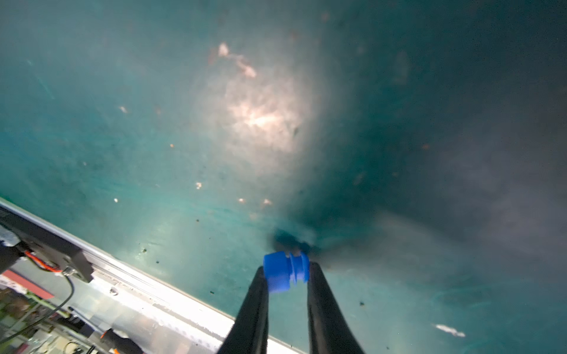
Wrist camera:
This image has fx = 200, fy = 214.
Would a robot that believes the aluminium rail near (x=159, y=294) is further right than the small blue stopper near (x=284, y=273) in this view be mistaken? yes
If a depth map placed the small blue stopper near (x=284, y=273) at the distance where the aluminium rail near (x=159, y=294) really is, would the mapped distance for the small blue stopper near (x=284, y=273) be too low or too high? too high
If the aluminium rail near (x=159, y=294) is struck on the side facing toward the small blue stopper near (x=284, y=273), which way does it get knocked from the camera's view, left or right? left
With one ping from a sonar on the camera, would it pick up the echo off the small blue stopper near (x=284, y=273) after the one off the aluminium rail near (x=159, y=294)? no
